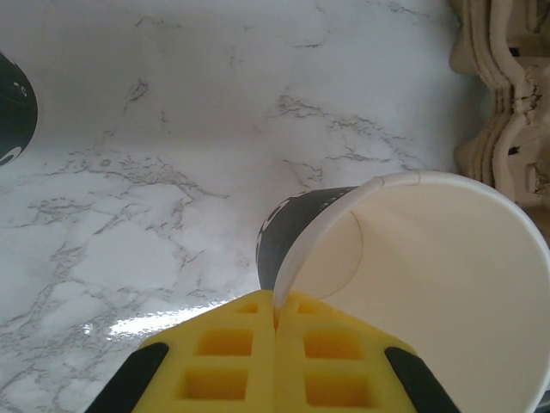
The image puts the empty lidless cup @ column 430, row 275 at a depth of 5 inches.
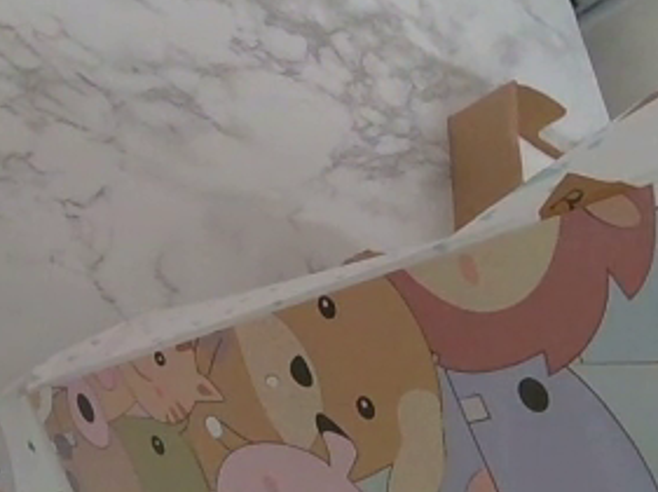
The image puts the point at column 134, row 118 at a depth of 18 inches.
